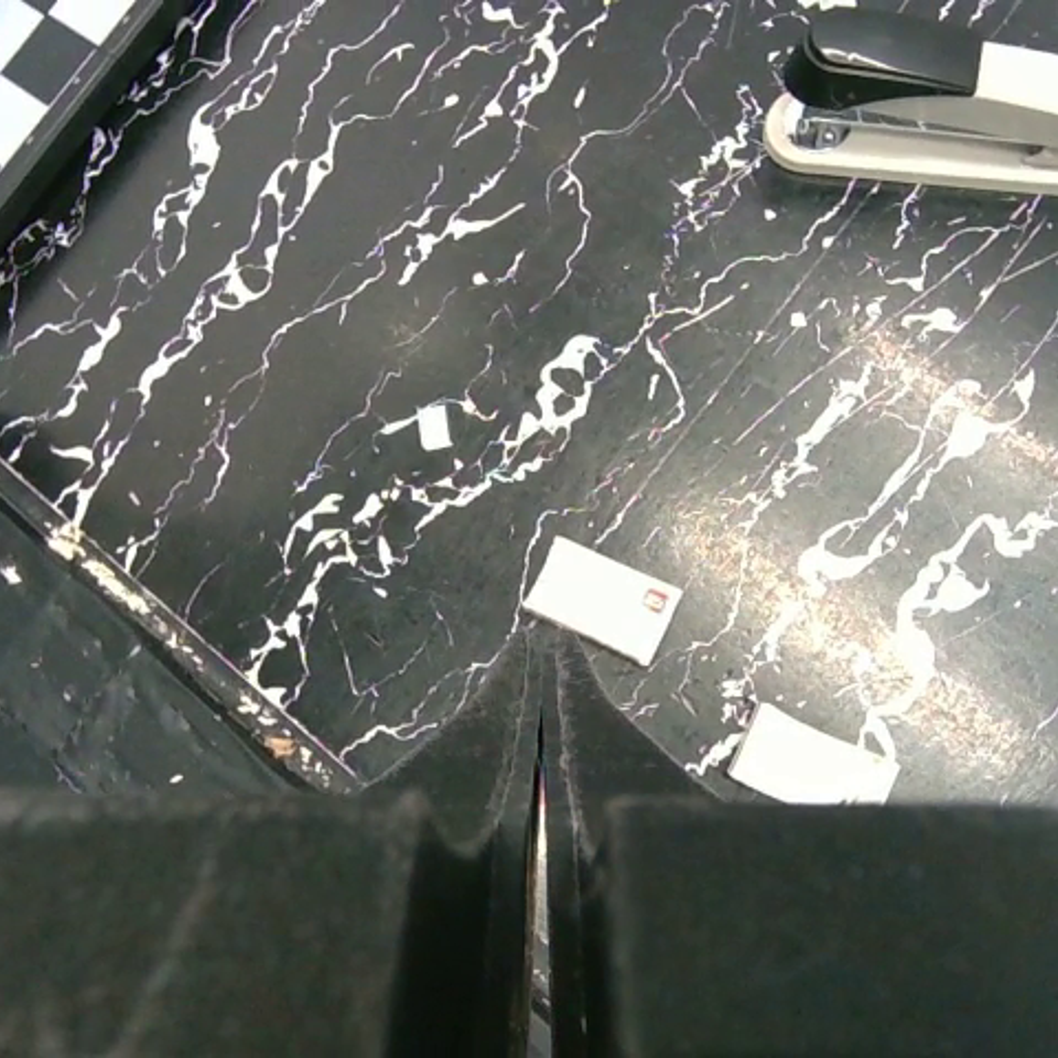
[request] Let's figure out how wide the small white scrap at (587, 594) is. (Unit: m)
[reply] approximately 0.030 meters
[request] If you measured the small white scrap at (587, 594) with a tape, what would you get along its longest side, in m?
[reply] approximately 0.052 meters
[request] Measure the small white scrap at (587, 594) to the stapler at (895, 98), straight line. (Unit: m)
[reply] approximately 0.216 meters
